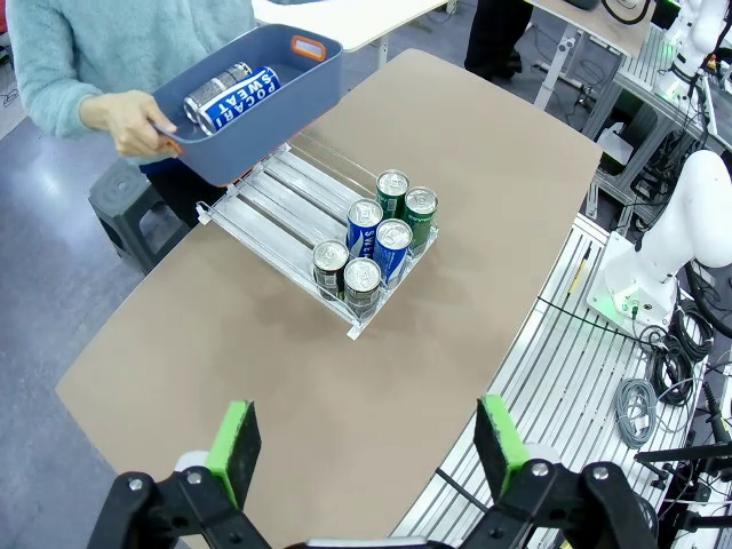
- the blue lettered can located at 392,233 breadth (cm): 4.9
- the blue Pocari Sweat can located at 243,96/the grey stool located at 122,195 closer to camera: blue Pocari Sweat can
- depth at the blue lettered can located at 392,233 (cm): 58.4
